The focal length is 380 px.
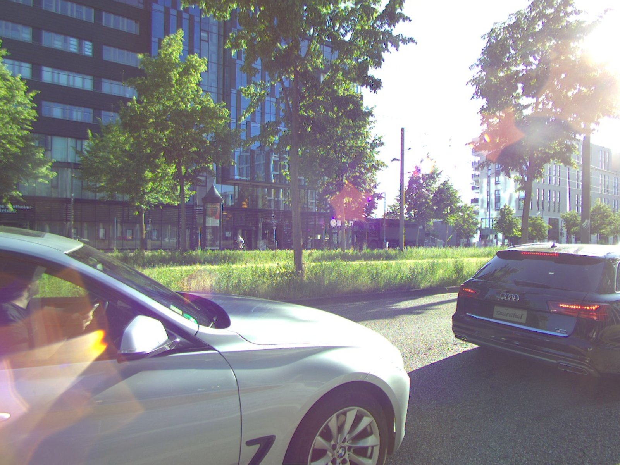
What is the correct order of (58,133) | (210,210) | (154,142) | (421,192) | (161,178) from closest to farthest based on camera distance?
(154,142), (161,178), (210,210), (58,133), (421,192)

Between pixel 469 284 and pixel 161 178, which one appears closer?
pixel 469 284

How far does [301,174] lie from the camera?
73.6 ft

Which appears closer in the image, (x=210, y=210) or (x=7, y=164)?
(x=7, y=164)

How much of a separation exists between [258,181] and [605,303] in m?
45.3

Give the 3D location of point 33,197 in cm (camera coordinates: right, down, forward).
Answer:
(-2660, -325, 3553)

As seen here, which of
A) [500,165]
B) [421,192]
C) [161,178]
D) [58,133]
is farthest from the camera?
[421,192]

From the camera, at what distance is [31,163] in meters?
27.0

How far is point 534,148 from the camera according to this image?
46.1 feet

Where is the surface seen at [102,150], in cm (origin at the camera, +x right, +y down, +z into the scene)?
(-1538, -586, 2770)

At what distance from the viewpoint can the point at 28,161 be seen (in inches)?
1036

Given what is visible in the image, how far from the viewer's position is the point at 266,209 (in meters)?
49.0

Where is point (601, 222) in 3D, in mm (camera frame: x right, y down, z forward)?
(51454, -1776, 69906)

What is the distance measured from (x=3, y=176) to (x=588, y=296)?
29627 millimetres

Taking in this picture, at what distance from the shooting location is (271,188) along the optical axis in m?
55.4

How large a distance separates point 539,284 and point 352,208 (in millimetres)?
35765

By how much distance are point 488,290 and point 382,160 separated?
19.9m

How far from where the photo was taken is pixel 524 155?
15.7 metres

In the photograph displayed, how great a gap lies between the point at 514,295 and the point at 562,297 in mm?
420

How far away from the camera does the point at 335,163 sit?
72.6 ft

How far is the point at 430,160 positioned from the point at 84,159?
3502 centimetres

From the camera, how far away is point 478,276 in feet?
15.2

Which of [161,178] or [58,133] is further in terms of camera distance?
[58,133]
